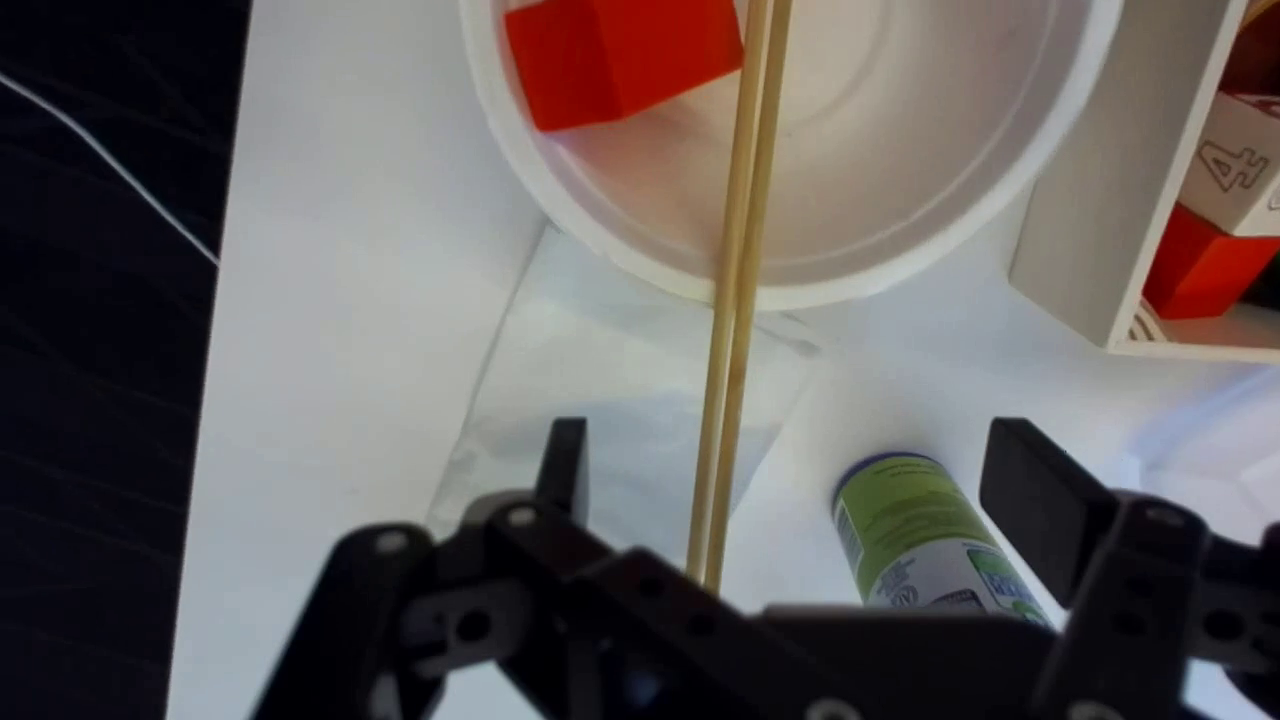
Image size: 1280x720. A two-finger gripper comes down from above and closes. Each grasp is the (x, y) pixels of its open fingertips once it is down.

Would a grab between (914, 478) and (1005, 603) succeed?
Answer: Yes

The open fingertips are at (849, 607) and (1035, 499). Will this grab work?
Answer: No

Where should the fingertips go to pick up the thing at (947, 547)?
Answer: [[845, 571], [1016, 528]]

